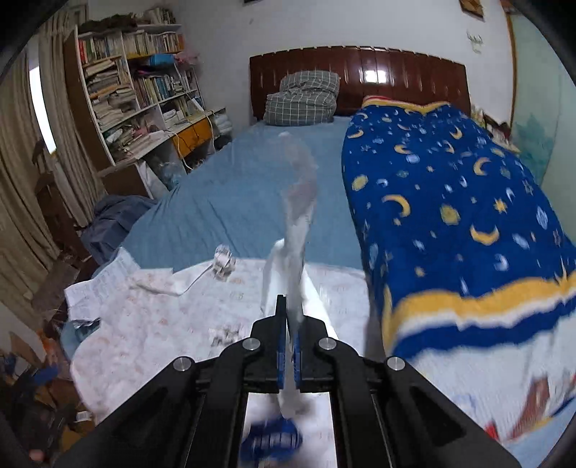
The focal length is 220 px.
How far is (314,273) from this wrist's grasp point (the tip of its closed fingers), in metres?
0.403

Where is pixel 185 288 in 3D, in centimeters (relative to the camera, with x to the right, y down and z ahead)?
(-27.4, 11.8, 52.8)

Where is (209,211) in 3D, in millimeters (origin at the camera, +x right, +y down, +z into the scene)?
(-306, -121, 790)

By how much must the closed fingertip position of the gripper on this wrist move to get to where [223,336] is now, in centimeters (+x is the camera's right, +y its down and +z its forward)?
(-14.4, 16.0, 30.1)

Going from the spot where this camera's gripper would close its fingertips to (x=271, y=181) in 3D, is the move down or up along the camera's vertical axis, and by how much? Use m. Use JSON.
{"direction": "up", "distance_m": 0.292}

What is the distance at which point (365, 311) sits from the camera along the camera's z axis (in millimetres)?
437

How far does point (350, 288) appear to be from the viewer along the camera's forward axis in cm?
48.5

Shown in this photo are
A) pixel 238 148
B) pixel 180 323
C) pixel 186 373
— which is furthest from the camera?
pixel 238 148

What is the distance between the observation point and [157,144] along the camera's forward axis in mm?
1236

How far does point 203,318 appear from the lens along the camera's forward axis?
18.37 inches

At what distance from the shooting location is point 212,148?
191.1 cm

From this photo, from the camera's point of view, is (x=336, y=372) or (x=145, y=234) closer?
(x=336, y=372)

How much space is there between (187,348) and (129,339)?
0.187 m

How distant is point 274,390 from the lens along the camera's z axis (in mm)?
69

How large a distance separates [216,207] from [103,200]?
118.3cm

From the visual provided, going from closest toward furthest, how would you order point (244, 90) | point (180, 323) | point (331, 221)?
point (180, 323) < point (331, 221) < point (244, 90)

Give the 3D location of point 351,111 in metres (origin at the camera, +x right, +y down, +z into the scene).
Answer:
(0.550, -1.200, 1.704)

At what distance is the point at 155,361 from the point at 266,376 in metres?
0.479

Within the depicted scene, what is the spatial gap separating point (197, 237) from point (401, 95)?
6.563ft

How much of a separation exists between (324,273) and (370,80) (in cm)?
189.9

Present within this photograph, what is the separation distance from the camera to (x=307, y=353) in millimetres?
82

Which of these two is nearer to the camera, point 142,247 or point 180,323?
point 180,323

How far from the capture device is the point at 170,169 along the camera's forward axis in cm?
149.5

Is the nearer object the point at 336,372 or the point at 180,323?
the point at 336,372

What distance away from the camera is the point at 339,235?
621 millimetres

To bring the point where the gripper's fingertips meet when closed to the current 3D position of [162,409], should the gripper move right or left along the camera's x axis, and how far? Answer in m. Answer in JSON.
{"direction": "left", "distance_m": 0.041}

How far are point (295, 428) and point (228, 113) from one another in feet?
8.440
